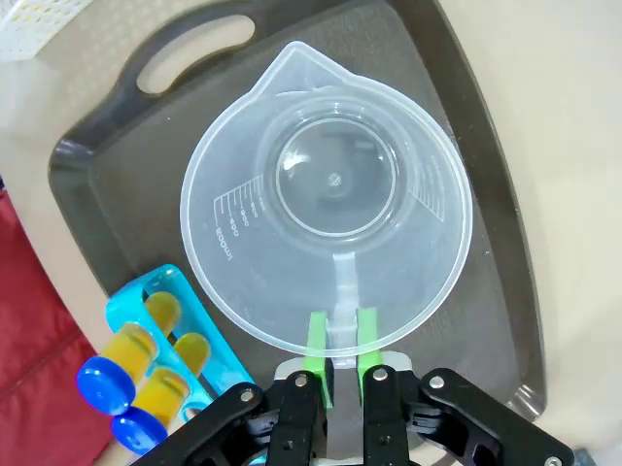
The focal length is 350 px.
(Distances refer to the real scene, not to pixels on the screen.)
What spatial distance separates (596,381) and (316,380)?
361 millimetres

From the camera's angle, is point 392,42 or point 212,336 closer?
point 392,42

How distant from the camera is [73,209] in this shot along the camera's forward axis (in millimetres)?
219

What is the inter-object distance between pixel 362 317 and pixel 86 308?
0.900ft

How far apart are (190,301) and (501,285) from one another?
0.754 feet

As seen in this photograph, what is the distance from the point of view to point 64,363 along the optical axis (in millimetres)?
298

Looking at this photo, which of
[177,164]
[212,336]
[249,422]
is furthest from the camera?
[212,336]

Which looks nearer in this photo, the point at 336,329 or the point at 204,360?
the point at 336,329

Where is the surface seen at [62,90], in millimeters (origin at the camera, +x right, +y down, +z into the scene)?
(-200, -118, 213)

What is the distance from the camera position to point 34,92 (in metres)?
0.21

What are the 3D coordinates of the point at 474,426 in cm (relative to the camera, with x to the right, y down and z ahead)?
(4.2, 5.0, 7.7)

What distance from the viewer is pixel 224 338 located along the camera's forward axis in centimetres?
26.4

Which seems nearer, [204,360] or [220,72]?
[220,72]

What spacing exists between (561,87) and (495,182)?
0.316 feet

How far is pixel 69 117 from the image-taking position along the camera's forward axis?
220 millimetres

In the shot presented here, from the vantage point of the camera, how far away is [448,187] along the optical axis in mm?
113

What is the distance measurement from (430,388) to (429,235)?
68mm

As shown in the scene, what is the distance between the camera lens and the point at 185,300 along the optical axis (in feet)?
0.81

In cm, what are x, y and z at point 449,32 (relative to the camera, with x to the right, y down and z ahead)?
(7.4, -11.3, 16.1)

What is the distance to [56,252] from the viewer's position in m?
0.26

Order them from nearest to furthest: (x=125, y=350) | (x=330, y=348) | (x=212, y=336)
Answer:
(x=330, y=348)
(x=125, y=350)
(x=212, y=336)

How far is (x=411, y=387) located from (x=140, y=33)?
26.3 cm

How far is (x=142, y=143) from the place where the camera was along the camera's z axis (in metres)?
0.22
